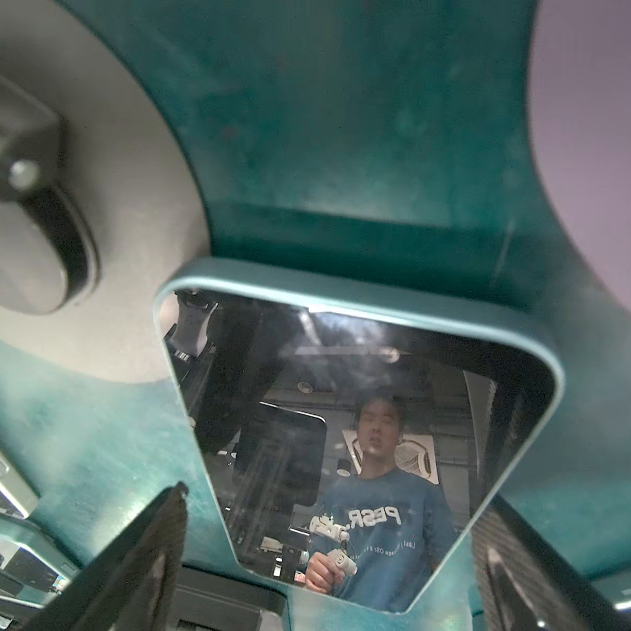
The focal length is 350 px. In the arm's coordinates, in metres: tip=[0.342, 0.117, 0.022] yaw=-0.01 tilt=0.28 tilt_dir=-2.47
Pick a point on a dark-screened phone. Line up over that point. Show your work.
Dark-screened phone: at (350, 426)
Spot straight below the gripper: (325, 498)
Gap right in the picture ≈ 0.006 m
Gap up in the picture ≈ 0.033 m
Picture right, in the arm's axes = (cos(yaw), sin(yaw)) = (cos(-0.01), sin(-0.01)) = (1.000, -0.010)
Picture up, in the arm's axes = (-sin(yaw), cos(yaw)) = (0.010, 1.000)
Move = gap right · picture right + gap up · picture up = 0.006 · (1.000, -0.010) + 0.033 · (0.010, 1.000) = (0.006, 0.033) m
New position = tip + move = (0.342, 0.117) + (0.006, 0.033) = (0.348, 0.150) m
Distance to move = √(0.006² + 0.033²) = 0.034 m
Lined up already (within 0.02 m)? 0.034 ≥ 0.02, so no
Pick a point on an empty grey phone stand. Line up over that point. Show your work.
Empty grey phone stand: at (23, 219)
Spot straight below the gripper: (325, 498)
Gap right in the picture ≈ -0.055 m
Gap up in the picture ≈ 0.071 m
Picture right, in the arm's axes = (cos(yaw), sin(yaw)) = (cos(-0.01), sin(-0.01)) = (1.000, -0.010)
Picture up, in the arm's axes = (-sin(yaw), cos(yaw)) = (0.010, 1.000)
Move = gap right · picture right + gap up · picture up = -0.055 · (1.000, -0.010) + 0.071 · (0.010, 1.000) = (-0.054, 0.072) m
New position = tip + move = (0.342, 0.117) + (-0.054, 0.072) = (0.288, 0.189) m
Distance to move = √((-0.054)² + 0.072²) = 0.090 m
Lined up already (within 0.02 m)? 0.090 ≥ 0.02, so no
